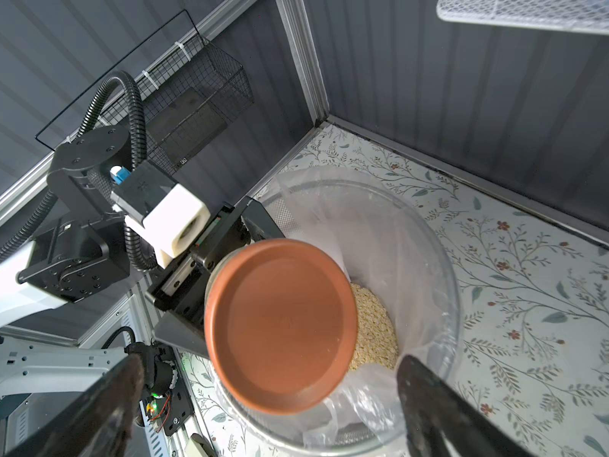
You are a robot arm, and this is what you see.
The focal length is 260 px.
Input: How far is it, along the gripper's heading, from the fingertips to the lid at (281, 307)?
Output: 4 centimetres in the pointing direction.
